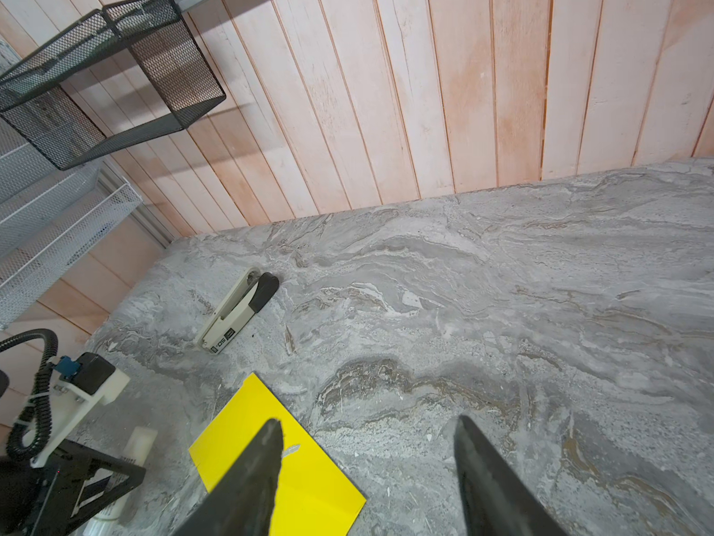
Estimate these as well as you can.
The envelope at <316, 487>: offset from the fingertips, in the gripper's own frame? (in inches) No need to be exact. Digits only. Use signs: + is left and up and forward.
+2, -9, +4

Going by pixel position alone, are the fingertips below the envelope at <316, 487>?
no

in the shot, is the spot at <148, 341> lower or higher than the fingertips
higher

